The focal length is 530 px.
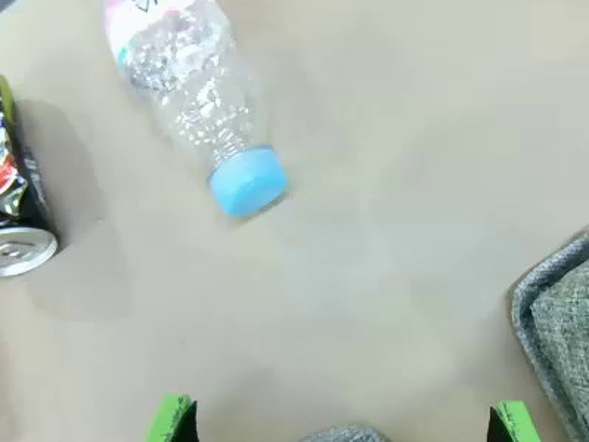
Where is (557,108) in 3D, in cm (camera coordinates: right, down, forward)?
(12.4, -5.7, 23.1)

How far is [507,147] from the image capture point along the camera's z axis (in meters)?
0.231

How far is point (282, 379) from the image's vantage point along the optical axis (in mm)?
228

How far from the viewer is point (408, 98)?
0.807 feet

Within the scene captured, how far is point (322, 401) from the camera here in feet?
0.729

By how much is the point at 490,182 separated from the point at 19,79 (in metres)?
0.276

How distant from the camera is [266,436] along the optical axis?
8.81 inches

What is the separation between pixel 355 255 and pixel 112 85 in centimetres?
16.4

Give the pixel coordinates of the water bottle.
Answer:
(182, 80)

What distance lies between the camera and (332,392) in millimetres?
222

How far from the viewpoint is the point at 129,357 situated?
243 millimetres

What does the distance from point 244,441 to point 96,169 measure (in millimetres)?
158

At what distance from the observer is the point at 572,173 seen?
8.73 inches

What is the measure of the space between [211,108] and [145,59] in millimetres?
45

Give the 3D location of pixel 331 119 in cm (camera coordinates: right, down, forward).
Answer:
(1.7, -4.9, 25.0)
